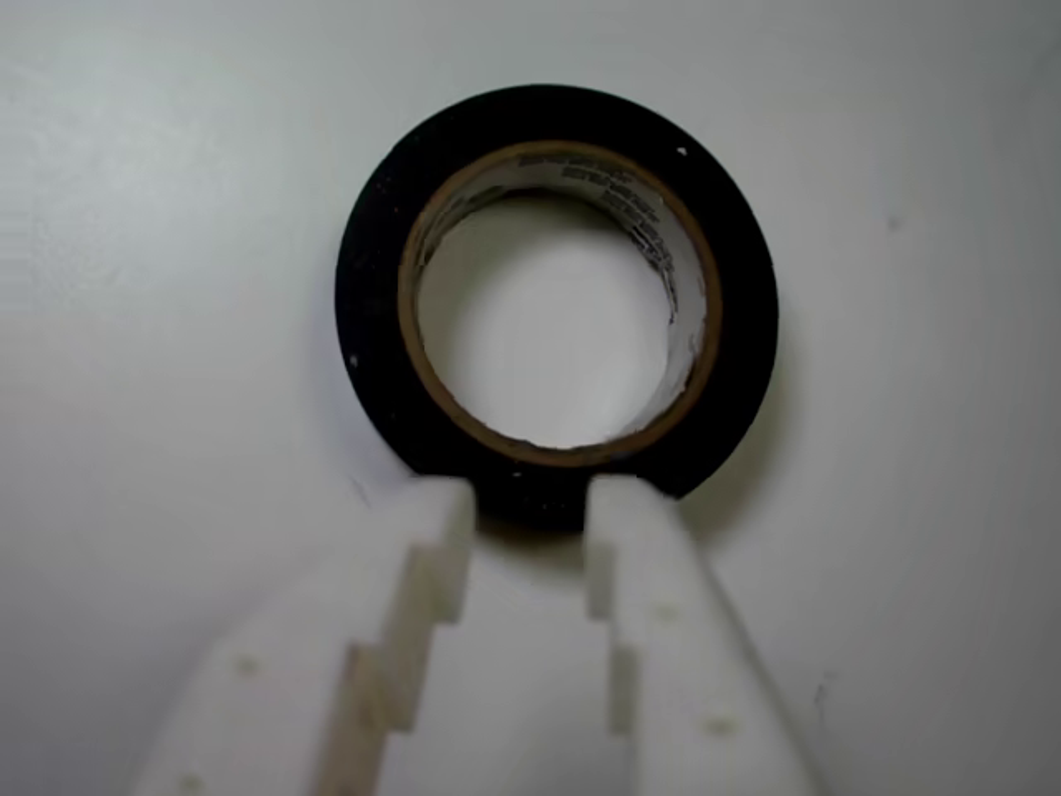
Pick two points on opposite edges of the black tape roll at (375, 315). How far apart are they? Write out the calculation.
Actual size ≈ 18.1 cm
Edges: (346, 372), (762, 236)
Size in pixels = √((762 - 346)² + (372 - 236)²) = 438 px
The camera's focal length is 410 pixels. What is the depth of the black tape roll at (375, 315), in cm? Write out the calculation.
Depth = focal length × actual size / size in pixels = 410 × 18.1 / 438 = 16.9 cm
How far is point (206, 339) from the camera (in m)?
0.173
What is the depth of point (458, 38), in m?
0.197
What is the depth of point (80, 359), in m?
0.169
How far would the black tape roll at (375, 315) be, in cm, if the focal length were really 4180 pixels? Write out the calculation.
Depth = focal length × actual size / size in pixels = 4180 × 18.1 / 438 = 172.7 cm
